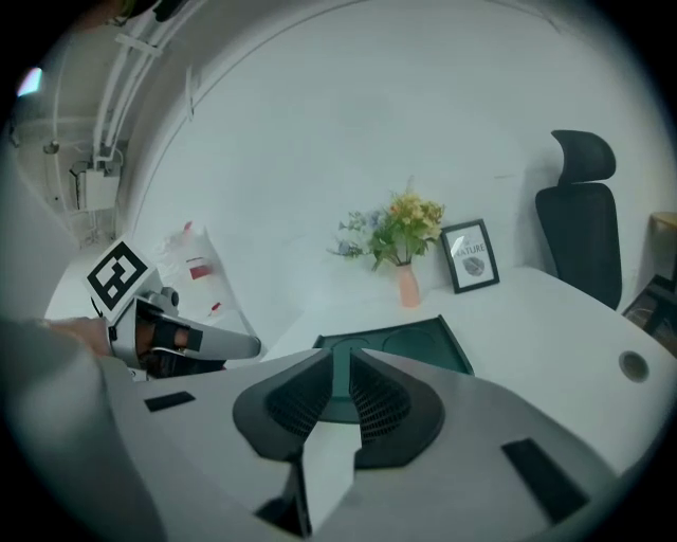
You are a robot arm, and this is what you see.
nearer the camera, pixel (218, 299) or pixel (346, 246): pixel (346, 246)
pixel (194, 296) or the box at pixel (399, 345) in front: the box at pixel (399, 345)
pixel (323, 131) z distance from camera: 0.452 m
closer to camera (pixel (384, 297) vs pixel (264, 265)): pixel (384, 297)
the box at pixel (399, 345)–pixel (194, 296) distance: 0.920 m
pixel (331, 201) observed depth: 0.517 m
